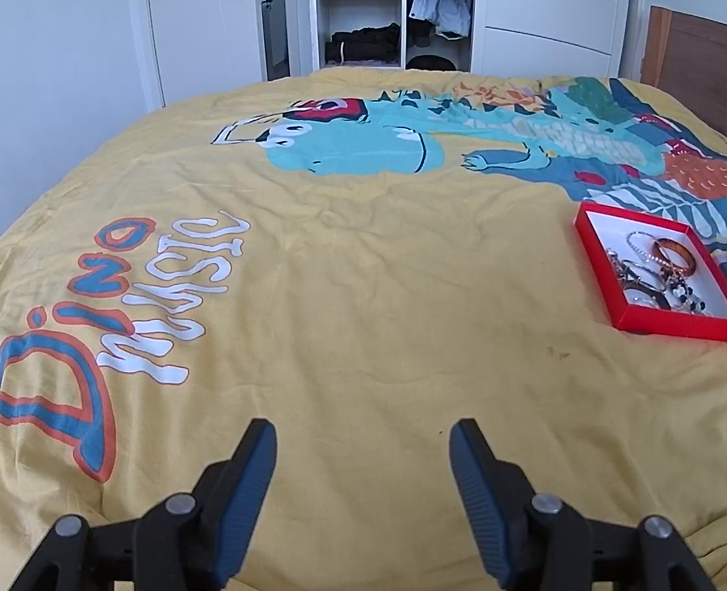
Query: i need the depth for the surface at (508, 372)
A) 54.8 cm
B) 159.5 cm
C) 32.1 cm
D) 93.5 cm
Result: C
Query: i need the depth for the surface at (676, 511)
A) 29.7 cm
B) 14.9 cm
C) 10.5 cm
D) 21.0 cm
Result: D
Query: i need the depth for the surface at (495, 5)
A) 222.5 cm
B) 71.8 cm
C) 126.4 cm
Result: C
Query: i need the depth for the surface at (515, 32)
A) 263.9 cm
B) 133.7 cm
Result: B
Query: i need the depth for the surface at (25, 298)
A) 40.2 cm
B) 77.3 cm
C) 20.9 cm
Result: A
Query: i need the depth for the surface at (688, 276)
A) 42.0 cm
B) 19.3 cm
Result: A
